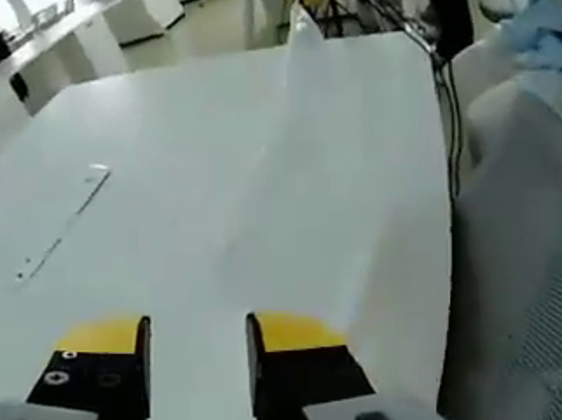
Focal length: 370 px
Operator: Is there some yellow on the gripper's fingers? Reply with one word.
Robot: Yes
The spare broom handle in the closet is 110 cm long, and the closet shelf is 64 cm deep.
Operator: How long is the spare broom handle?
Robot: 110 cm
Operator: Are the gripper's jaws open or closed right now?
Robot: Open
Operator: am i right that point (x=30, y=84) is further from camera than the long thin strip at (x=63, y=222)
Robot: Yes.
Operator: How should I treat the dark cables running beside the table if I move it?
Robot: Move them clear first so they don't get snagged or pinched.
